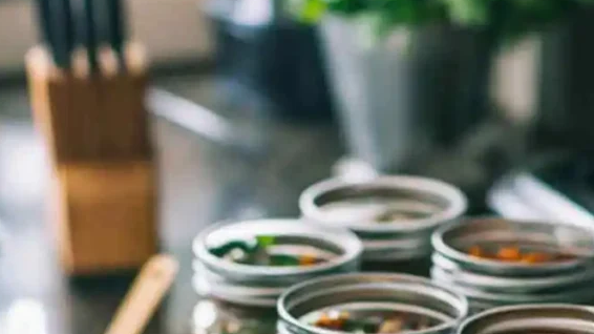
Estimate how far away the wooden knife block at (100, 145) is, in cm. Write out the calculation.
Edges: (83, 52), (103, 273)
True size ≈ 23.3 cm
Size in the image = √((103 − 83)² + (273 − 52)²) = 222 px
Focal length ≈ 1650 px
Depth = focal length × true size ÷ size in the image = 1650 × 23.3 ÷ 222 = 173.2 cm
